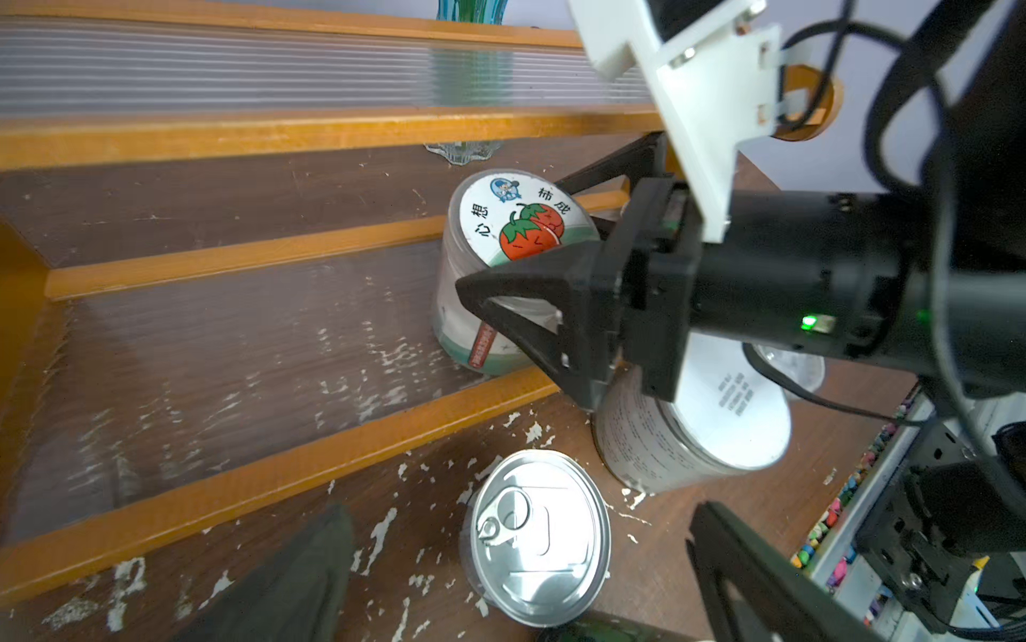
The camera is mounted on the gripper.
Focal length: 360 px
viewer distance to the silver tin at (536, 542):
18.3 centimeters
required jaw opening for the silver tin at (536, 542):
7.5 centimeters
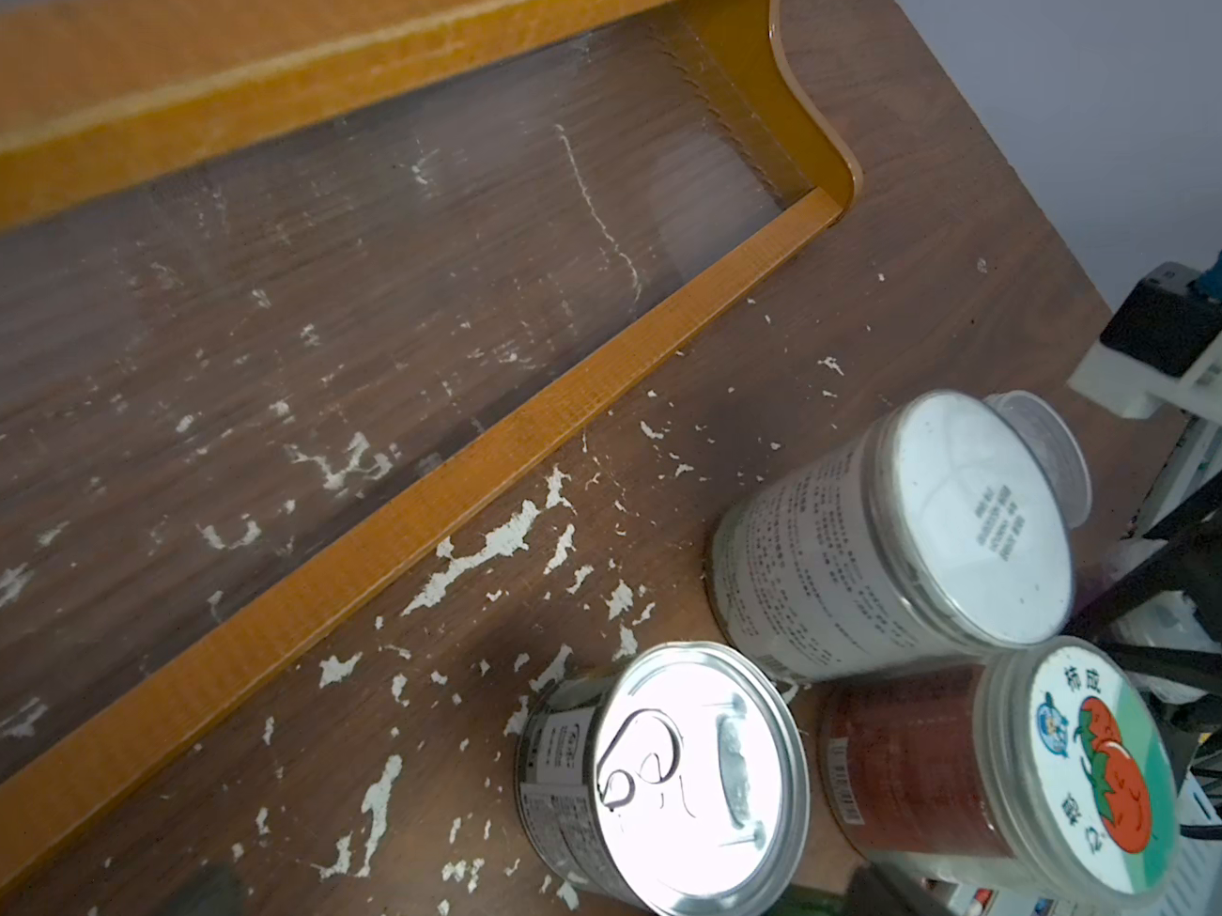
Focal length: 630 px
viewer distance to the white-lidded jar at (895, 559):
20.0 centimeters
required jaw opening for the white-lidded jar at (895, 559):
7.8 centimeters
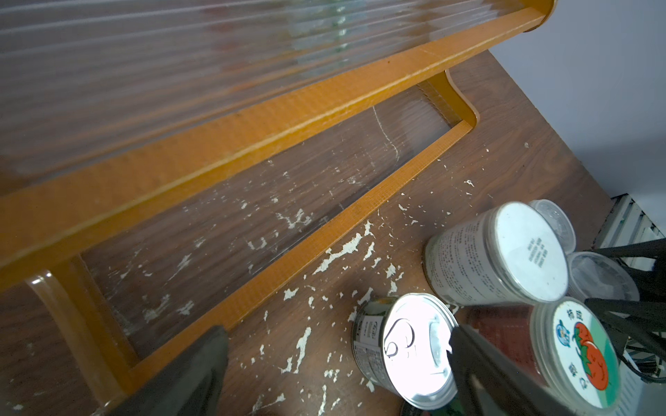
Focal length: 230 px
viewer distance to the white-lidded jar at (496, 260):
19.7 centimeters
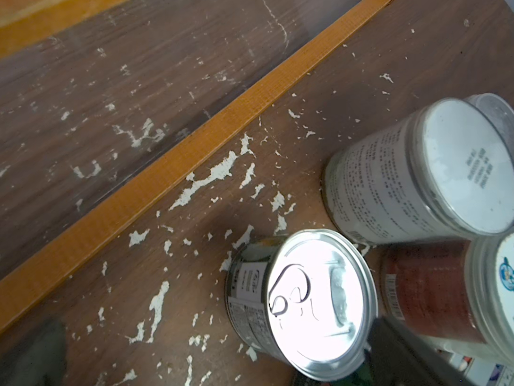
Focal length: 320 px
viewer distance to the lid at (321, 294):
18.3 centimeters
